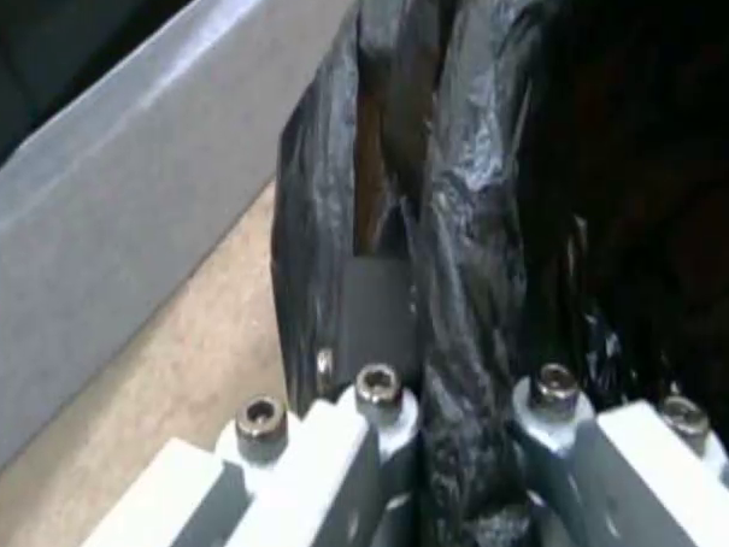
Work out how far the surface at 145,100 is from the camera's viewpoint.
The depth is 49.5 cm.
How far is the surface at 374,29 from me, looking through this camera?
13.6 cm or so.
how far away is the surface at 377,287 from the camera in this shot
Estimated at 11.6 cm.
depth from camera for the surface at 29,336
I'd say 48.9 cm.
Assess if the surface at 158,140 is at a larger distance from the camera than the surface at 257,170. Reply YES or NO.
NO
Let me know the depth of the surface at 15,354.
48.5 cm, roughly.
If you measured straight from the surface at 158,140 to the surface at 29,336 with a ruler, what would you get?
Just about 16.1 cm.
